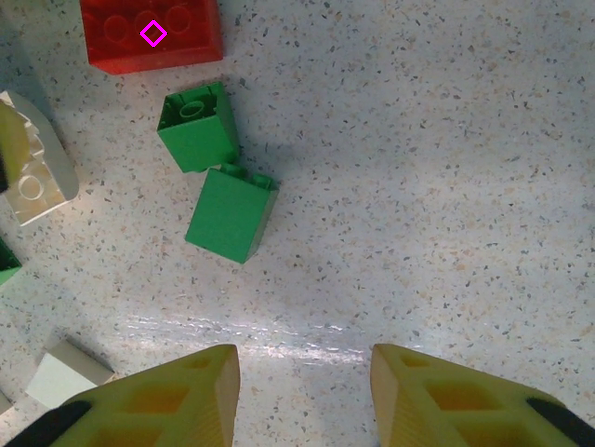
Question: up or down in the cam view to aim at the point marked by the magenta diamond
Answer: up

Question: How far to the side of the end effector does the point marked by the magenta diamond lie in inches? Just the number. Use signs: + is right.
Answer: -2.9

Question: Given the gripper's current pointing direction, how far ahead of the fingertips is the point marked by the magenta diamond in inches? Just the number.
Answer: 5.2

